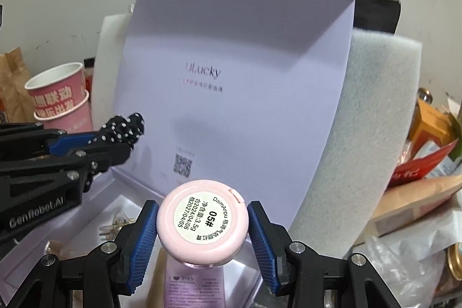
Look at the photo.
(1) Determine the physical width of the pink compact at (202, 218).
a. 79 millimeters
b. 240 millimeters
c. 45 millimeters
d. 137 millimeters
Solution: c
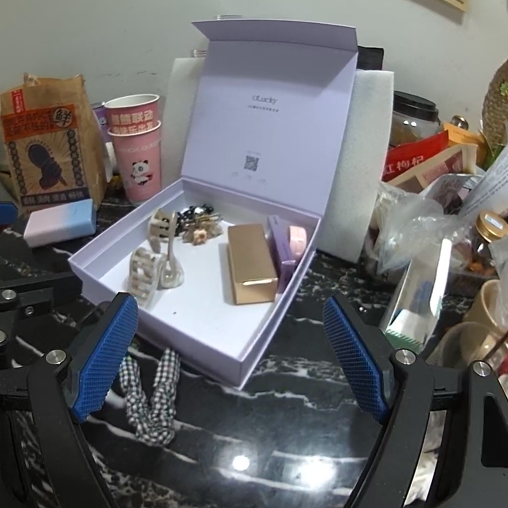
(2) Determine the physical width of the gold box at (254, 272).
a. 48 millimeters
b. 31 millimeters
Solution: a
